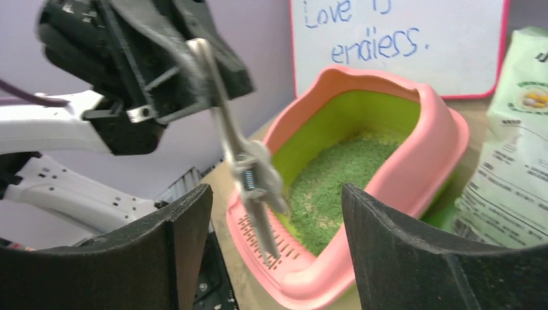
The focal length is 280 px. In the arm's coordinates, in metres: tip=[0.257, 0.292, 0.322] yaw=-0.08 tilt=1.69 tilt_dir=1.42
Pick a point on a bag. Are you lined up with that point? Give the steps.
Bag: pixel (501, 205)
Spot straight below the gripper: (276, 188)
Gap right in the picture ≈ 0.131 m
Gap up in the picture ≈ 0.063 m, ignoring height (the point only appears below the landing spot because of the viewpoint)
Picture right, in the arm's axes = (cos(yaw), sin(yaw)) = (cos(-0.08), sin(-0.08)) = (0.997, -0.080)
Picture up, in the arm's axes = (-sin(yaw), cos(yaw)) = (0.080, 0.997)
Move = gap right × picture right + gap up × picture up = 0.131 × (0.997, -0.080) + 0.063 × (0.080, 0.997) = (0.136, 0.052) m
New position = tip + move = (0.257, 0.292) + (0.136, 0.052) = (0.393, 0.344) m
Distance to move = √(0.136² + 0.052²) = 0.146 m
Lined up (within 0.02 m)? 0.146 ≥ 0.02, so no
